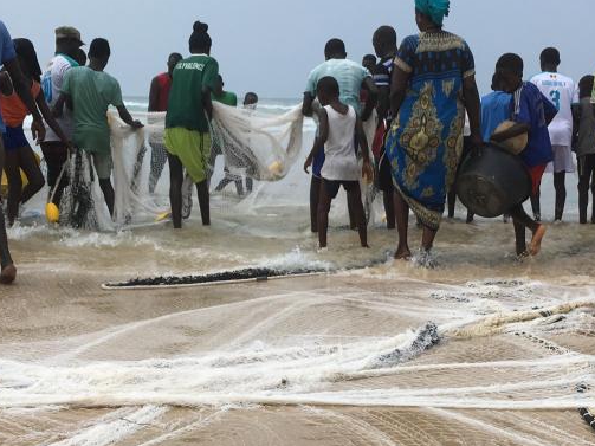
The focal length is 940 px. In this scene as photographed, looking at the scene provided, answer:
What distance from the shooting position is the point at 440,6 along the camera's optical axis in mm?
6443

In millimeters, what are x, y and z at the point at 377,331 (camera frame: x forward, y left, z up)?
(4547, -384, -519)

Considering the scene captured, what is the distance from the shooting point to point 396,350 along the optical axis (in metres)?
4.00

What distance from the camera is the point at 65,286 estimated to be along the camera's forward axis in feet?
19.2

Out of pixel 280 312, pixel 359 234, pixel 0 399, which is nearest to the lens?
pixel 0 399

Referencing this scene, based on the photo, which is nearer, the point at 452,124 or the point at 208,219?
the point at 452,124

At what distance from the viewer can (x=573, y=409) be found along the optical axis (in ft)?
10.9

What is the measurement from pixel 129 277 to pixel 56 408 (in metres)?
3.01

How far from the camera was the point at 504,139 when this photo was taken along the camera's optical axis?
6.91m

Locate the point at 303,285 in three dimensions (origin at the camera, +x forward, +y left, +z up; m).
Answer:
(5.95, -0.04, -0.39)

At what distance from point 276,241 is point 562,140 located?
3.27 m

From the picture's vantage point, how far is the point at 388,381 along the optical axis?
367cm

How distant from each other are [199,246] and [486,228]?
2.99m

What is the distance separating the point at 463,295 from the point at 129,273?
2340 millimetres

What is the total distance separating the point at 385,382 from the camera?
12.0 feet

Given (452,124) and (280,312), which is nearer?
(280,312)

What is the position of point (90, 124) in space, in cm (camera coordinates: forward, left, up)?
(848, 188, 89)

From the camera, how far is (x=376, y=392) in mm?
3460

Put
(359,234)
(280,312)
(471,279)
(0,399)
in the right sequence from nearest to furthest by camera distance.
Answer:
(0,399) < (280,312) < (471,279) < (359,234)

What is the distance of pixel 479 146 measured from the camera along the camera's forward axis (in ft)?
21.8

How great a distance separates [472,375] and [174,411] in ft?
4.03

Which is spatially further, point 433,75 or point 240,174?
point 240,174

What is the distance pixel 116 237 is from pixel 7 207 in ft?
3.47
